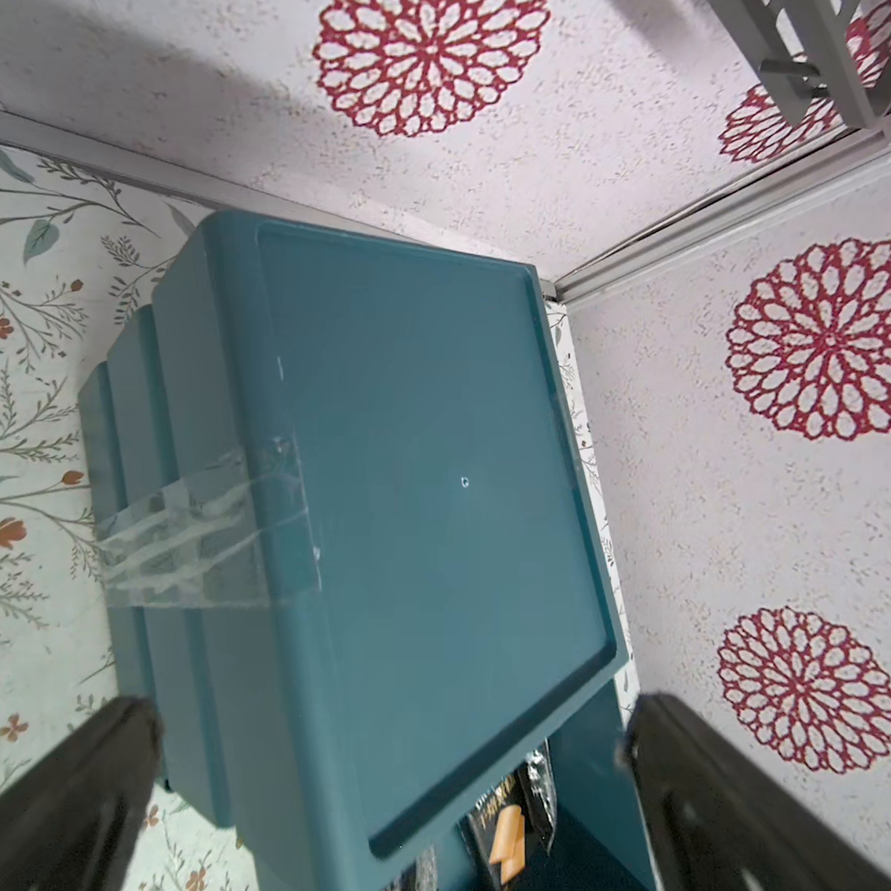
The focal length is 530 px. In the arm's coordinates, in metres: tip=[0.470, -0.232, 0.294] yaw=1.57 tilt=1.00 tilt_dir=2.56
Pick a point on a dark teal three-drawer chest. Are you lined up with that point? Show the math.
Dark teal three-drawer chest: at (423, 488)
Where the gripper would land if it went straight down: (83, 643)
Gap right in the picture ≈ 0.067 m
Gap up in the picture ≈ 0.060 m
Picture right, in the arm's axes = (cos(yaw), sin(yaw)) = (cos(1.57), sin(1.57)) = (0.001, 1.000)
Picture up, in the arm's axes = (-sin(yaw), cos(yaw)) = (-1.000, 0.001)
Move = gap right × picture right + gap up × picture up = 0.067 × (0.001, 1.000) + 0.060 × (-1.000, 0.001) = (-0.060, 0.067) m
Goal = tip + move = (0.470, -0.232) + (-0.060, 0.067) = (0.410, -0.165) m
Distance to move = √((-0.060)² + 0.067²) = 0.090 m
Lined up (within 0.02 m)? 0.090 ≥ 0.02, so no
